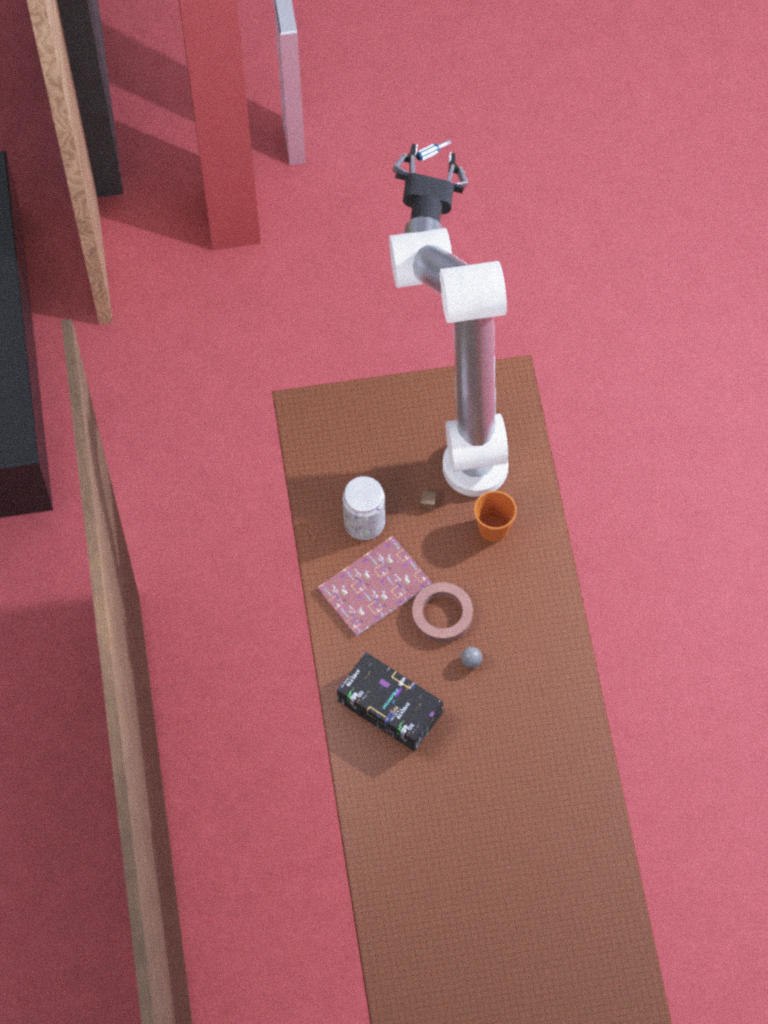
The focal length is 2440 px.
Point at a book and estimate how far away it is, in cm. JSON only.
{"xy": [374, 586], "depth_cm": 462.1}
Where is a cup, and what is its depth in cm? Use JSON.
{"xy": [494, 515], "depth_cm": 469.0}
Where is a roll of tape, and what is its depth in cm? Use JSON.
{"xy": [442, 592], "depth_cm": 460.5}
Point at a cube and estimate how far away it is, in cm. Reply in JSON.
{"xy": [428, 500], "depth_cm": 468.2}
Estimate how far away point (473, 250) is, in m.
6.027
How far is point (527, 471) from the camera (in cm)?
473.7
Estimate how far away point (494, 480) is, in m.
4.690
